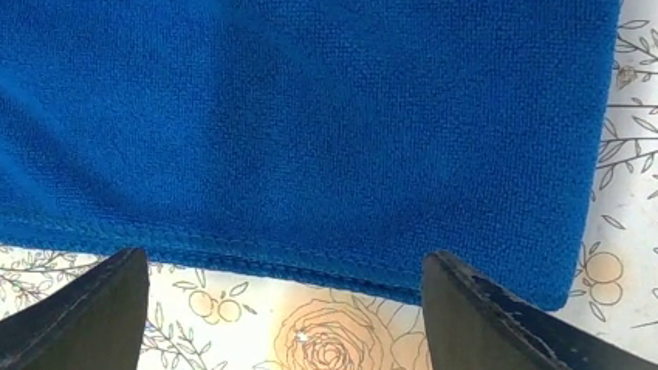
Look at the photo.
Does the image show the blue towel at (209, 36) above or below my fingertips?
The blue towel at (209, 36) appears above the fingertips in the image.
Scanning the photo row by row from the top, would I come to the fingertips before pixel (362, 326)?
Yes.
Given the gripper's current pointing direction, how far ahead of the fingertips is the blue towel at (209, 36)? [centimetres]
8.4 centimetres along the approach axis.
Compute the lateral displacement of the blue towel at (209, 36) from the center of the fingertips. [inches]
Roughly 0.9 inches to the left for the blue towel at (209, 36).
